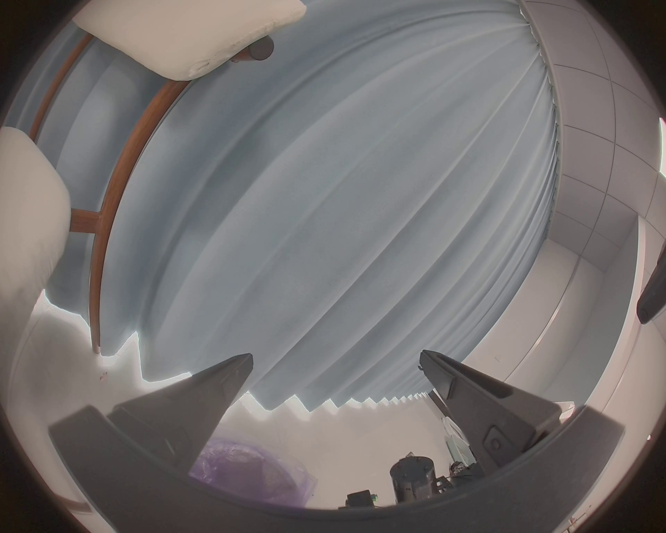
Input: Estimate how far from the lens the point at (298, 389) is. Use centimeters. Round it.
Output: 45
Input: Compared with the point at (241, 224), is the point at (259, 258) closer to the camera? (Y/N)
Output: N
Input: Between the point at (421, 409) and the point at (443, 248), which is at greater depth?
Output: point at (421, 409)
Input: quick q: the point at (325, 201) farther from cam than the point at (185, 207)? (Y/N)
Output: Y
